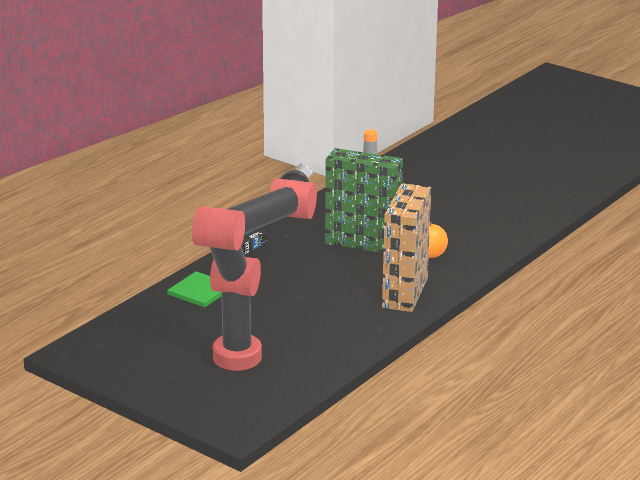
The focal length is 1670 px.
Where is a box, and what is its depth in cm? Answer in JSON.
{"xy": [359, 197], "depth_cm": 362.7}
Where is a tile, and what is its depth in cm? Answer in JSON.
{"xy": [195, 290], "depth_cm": 350.0}
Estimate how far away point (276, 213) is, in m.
3.179
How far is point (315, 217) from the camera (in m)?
3.822
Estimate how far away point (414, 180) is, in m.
3.997
